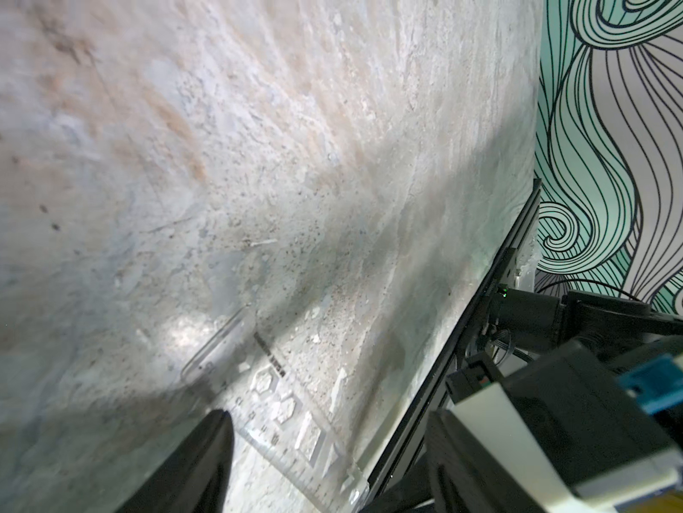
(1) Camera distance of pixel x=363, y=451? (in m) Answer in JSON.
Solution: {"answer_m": 0.184}
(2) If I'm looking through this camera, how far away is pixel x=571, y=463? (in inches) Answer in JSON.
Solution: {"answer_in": 2.9}
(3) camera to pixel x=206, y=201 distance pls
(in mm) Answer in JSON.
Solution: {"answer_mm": 90}
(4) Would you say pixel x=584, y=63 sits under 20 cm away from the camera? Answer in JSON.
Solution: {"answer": false}
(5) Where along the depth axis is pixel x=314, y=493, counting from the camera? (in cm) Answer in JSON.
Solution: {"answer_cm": 15.1}
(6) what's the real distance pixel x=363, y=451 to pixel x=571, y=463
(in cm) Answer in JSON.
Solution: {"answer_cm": 13.6}
